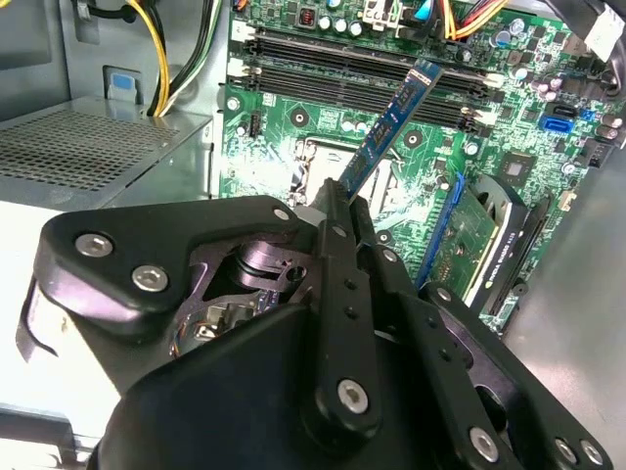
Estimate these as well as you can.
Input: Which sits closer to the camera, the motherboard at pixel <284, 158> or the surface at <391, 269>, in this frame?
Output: the surface at <391, 269>
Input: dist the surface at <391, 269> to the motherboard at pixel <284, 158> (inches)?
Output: about 6 inches
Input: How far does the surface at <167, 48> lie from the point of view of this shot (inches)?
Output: about 10 inches
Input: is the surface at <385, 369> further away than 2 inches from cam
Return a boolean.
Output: true
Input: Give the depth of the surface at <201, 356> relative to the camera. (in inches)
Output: about 3 inches
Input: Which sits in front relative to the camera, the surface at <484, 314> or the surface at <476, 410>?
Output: the surface at <476, 410>
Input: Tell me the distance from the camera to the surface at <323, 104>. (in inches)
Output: about 10 inches
